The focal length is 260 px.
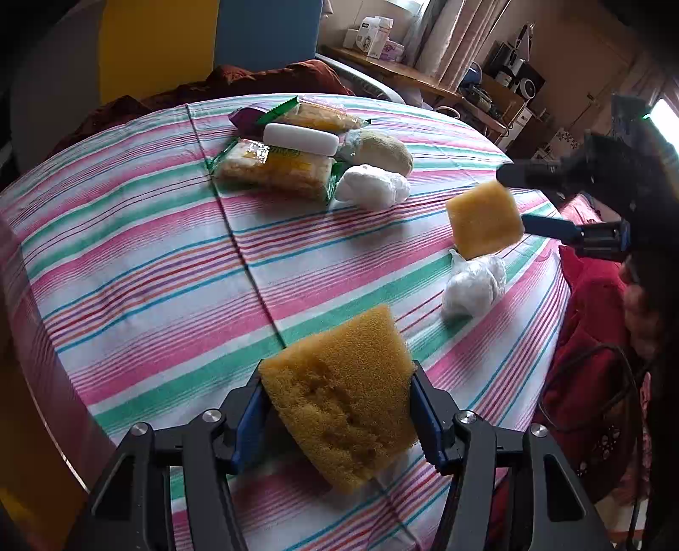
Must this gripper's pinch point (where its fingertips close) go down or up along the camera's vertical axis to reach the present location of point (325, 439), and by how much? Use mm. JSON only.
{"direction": "down", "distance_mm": 23}

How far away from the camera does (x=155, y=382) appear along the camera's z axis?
0.345ft

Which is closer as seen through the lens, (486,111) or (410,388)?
(410,388)

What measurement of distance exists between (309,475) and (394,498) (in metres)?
0.05

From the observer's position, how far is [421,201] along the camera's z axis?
0.25m

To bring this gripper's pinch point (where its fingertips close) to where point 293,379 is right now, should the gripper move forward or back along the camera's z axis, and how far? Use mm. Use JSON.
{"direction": "back", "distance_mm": 32}

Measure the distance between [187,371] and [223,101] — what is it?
0.38 m

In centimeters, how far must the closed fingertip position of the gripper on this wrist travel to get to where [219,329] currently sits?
6.6

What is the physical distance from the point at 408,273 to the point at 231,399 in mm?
152

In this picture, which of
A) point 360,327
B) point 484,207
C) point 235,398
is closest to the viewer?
point 235,398

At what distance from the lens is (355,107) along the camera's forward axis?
1.182 feet

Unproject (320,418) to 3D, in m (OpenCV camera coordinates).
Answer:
(-0.007, 0.048, 0.095)

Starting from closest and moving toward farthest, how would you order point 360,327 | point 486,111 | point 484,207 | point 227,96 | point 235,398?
point 235,398, point 360,327, point 484,207, point 227,96, point 486,111

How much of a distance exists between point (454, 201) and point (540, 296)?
159 millimetres

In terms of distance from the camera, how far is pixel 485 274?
6.35 inches

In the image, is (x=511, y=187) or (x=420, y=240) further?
(x=420, y=240)

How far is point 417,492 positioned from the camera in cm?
10.9

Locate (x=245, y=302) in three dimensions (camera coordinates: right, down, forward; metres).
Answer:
(-0.053, 0.003, 0.143)

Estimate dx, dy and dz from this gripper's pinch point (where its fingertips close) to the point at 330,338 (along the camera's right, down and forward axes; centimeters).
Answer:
(-0.3, -1.8, -2.5)

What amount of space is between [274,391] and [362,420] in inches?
1.45

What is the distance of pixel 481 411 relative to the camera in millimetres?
146

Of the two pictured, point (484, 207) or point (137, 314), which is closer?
point (137, 314)

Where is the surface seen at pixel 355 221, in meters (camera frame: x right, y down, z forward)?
(0.014, -0.062, 0.206)

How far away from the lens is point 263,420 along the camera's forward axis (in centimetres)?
9.3

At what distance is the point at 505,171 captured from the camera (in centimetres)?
12.3

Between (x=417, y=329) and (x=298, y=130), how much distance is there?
0.553 feet

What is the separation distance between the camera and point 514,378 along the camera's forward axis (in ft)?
0.55
